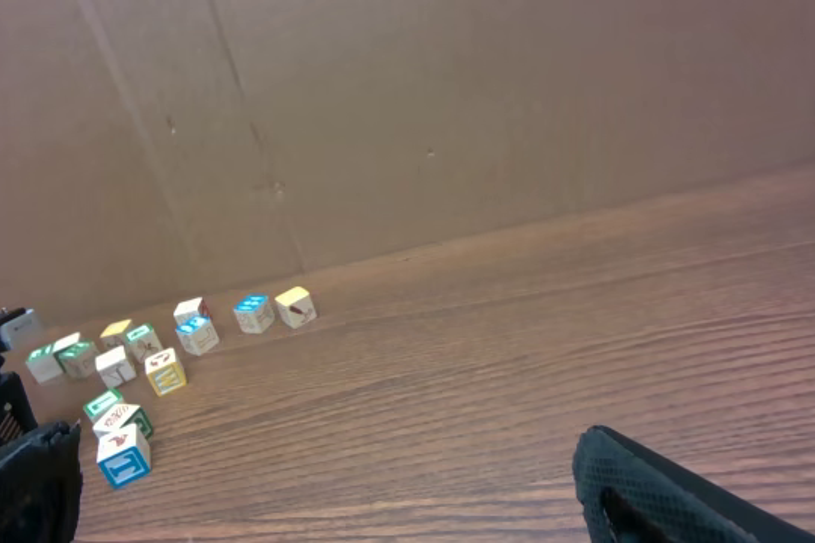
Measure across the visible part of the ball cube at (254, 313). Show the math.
Real size: about 4.4 cm
Opposite edges: (247, 295), (262, 332)
Apparent size = sqrt((262 - 247)^2 + (332 - 295)^2) = 40 px
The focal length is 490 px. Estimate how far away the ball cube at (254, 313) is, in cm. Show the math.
Depth = focal length * real size / apparent size = 490 * 4.4 / 40 = 53.9 cm
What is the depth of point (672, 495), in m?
0.069
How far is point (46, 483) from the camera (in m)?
0.084
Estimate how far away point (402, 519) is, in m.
0.287
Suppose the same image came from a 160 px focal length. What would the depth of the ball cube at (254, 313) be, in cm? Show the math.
Depth = focal length * real size / apparent size = 160 * 4.4 / 40 = 17.6 cm
